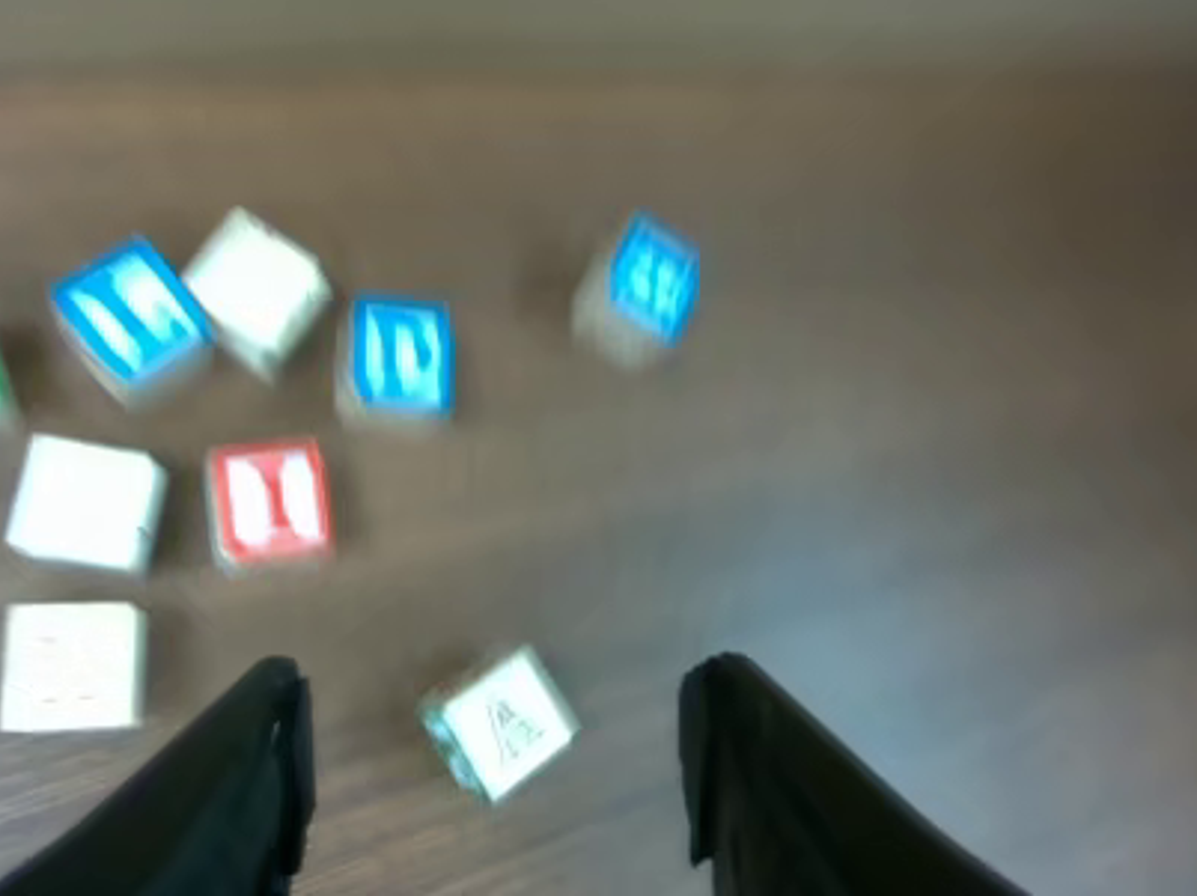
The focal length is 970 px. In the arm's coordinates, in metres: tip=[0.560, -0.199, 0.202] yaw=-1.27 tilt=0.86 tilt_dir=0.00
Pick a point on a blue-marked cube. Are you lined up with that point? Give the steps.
Blue-marked cube: at (129, 314)
Spot straight below the gripper: (275, 712)
Offset right in the image ≈ -0.053 m
Offset up in the image ≈ 0.105 m
Image right, in the arm's axes = (cos(yaw), sin(yaw)) = (cos(-1.27), sin(-1.27)) = (0.296, -0.955)
Image up, in the arm's axes = (-sin(yaw), cos(yaw)) = (0.955, 0.296)
Move = offset right · image right + offset up · image up = -0.053 · (0.296, -0.955) + 0.105 · (0.955, 0.296) = (0.085, 0.082) m
Goal = tip + move = (0.560, -0.199) + (0.085, 0.082) = (0.645, -0.117) m
Length of the move = √(0.085² + 0.082²) = 0.118 m
Lined up (within 0.02 m)? 0.118 ≥ 0.02, so no
